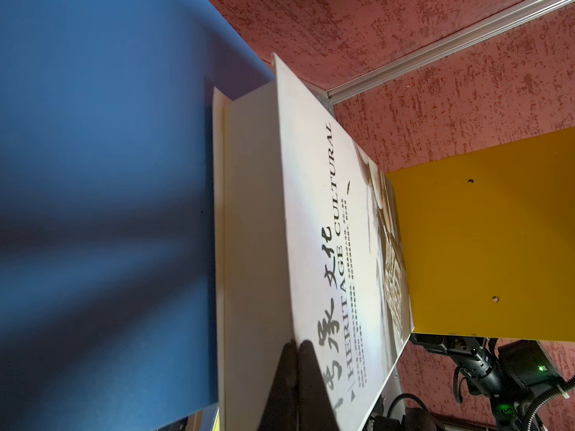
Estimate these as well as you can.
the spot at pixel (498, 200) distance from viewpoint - 287 mm
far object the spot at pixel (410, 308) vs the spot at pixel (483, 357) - the spot at pixel (483, 357)
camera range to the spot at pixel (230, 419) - 110 mm
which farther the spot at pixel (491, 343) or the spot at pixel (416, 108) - the spot at pixel (416, 108)
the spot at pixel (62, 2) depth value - 88 mm
